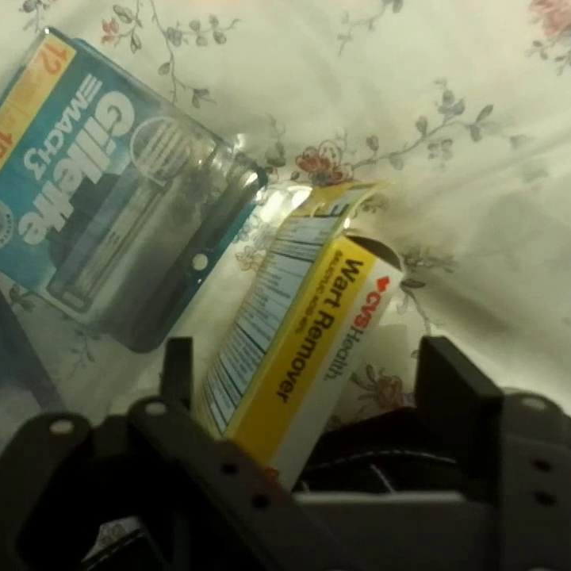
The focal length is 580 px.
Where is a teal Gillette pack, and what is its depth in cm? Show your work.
Location: (97, 197)
Edge pixels: (31, 290), (162, 98)
Apparent span = √((162 − 31)² + (290 − 98)²) = 232 px
Actual span ≈ 9.1 cm
Depth = focal length × actual span / apparent span = 580 × 9.1 / 232 = 22.8 cm
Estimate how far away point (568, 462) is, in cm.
9.3
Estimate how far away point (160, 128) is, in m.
0.225
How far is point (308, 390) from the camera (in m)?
0.182
